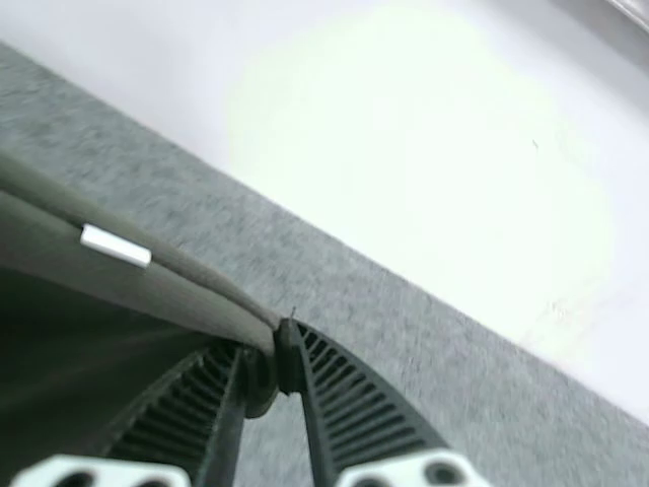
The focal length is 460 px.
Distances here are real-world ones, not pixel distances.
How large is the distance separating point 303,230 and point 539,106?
0.635ft

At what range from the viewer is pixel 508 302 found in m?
0.390

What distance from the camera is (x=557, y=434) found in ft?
1.203

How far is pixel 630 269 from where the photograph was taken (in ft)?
1.190

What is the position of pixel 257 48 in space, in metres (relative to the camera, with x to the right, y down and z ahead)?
(-0.053, -0.140, 0.328)

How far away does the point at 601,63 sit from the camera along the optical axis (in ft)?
0.957

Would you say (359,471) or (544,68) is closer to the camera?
(359,471)

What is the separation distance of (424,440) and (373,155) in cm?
28.5

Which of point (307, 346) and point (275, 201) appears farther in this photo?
point (275, 201)

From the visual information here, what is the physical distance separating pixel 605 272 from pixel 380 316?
0.183 metres

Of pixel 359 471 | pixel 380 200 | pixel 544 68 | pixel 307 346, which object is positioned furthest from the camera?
pixel 380 200

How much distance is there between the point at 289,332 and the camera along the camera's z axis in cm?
12.0

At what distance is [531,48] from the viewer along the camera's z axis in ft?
0.966

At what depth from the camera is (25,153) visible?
11.47 inches

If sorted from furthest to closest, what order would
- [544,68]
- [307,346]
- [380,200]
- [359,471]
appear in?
[380,200] > [544,68] > [307,346] > [359,471]

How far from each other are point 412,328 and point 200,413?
11.43 inches

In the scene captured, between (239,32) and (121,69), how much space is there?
0.103 m

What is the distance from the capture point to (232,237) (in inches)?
13.12

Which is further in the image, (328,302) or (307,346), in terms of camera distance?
(328,302)

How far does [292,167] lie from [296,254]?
0.231 feet

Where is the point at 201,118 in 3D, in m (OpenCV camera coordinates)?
(-0.103, -0.099, 0.360)

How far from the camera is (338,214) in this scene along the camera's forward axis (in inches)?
14.97

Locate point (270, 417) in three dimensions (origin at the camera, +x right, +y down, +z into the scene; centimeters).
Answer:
(-3.6, 10.3, 27.1)
